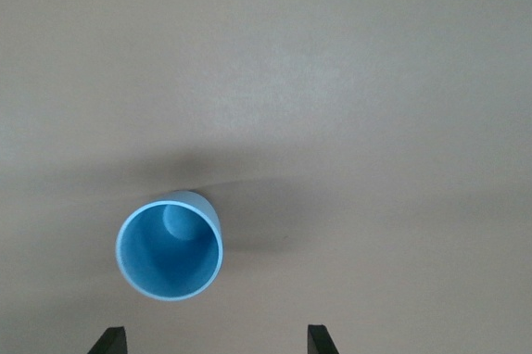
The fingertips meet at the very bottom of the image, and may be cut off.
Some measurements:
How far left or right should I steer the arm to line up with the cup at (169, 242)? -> left by 5.8 cm
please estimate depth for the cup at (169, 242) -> 35.6 cm
